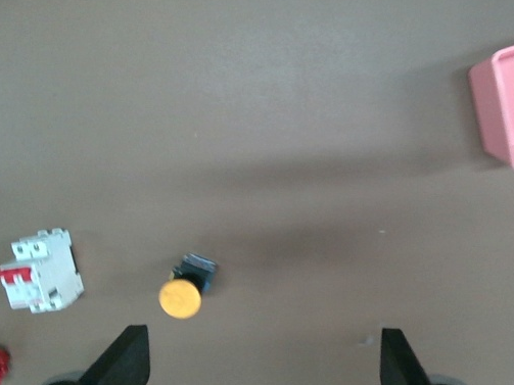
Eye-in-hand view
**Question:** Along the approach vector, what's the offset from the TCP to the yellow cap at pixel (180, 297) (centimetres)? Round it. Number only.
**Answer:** 21

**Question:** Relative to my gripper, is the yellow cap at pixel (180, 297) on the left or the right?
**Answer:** left

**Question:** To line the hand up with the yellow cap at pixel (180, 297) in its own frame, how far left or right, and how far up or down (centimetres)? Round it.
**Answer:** left by 10 and down by 6

